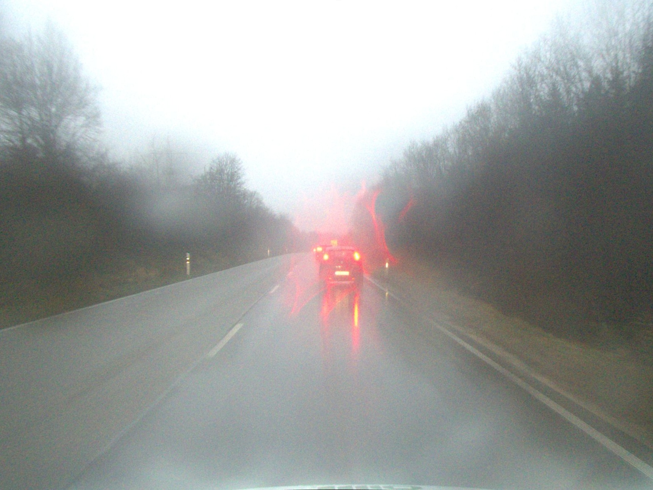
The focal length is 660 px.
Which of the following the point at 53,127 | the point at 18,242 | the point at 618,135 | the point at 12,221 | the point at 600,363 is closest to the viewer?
the point at 600,363

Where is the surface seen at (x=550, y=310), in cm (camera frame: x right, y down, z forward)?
(729, 204, 2136)

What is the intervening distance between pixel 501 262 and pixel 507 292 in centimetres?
155

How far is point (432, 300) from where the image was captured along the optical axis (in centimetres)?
1868

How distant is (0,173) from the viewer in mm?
21516

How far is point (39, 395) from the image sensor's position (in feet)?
22.5

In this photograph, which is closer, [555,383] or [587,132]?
[555,383]

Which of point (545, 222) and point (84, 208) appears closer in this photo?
point (545, 222)

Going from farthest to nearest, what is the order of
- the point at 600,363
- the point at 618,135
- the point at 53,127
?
the point at 53,127 > the point at 618,135 > the point at 600,363

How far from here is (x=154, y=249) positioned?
4231 cm

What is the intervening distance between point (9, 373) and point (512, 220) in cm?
1874

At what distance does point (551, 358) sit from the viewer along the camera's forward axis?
916 cm

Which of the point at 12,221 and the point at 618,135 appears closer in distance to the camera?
the point at 618,135

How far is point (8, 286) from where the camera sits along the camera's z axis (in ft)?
60.9

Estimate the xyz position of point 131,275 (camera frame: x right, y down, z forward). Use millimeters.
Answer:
(-8825, 1336, 29972)

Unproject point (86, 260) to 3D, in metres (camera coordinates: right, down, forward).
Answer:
(-9.75, 0.60, 26.89)

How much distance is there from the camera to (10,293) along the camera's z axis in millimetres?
18166

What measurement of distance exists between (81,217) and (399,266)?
571 inches

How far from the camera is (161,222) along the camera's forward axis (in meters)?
41.9

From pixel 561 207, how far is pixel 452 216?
13151mm

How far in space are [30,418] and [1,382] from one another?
1.72 meters

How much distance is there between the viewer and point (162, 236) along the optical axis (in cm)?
4279

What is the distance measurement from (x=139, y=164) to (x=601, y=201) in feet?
97.5
